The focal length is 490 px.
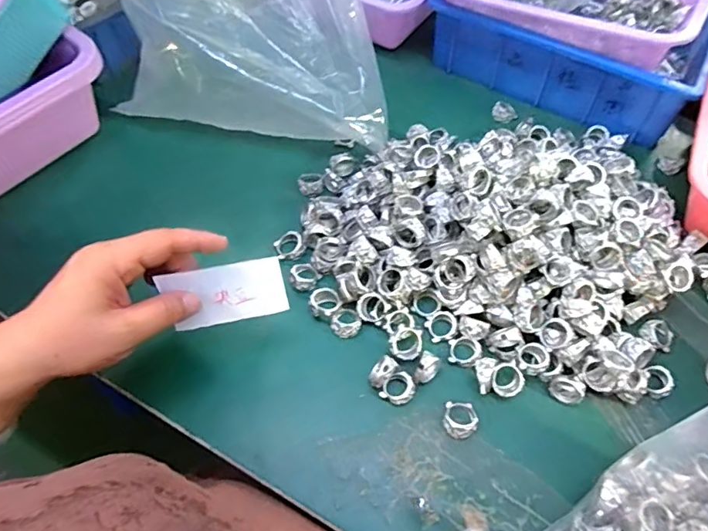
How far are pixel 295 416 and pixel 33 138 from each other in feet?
1.080

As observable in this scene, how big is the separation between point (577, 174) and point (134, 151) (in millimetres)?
421

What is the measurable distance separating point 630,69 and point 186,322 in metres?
0.456

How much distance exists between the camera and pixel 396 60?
1.986ft

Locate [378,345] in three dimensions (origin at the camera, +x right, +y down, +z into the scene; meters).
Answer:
(0.021, 0.063, 0.390)

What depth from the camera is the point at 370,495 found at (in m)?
0.336

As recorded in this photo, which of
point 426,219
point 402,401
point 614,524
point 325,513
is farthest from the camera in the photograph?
point 426,219

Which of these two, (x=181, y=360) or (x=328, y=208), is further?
(x=328, y=208)

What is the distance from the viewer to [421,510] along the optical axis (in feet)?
1.077

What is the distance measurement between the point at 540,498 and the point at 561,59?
41.4 cm

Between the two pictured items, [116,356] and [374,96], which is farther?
[374,96]

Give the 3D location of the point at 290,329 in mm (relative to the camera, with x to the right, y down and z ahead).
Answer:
(-50, 52, 408)

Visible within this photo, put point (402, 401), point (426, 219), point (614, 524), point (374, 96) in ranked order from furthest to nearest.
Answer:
point (374, 96) → point (426, 219) → point (402, 401) → point (614, 524)

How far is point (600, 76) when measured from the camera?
473 millimetres

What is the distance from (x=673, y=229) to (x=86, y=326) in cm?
45.0

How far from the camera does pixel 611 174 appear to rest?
1.356ft

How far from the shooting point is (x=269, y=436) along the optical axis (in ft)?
1.193

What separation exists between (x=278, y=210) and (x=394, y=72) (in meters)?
0.260

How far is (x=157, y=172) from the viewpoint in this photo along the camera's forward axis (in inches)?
20.04

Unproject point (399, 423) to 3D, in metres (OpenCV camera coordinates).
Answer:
(0.034, 0.115, 0.360)

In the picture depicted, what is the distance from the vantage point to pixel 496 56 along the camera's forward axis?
0.525 metres

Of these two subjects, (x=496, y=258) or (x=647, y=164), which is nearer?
(x=496, y=258)

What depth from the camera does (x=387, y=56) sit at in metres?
0.605
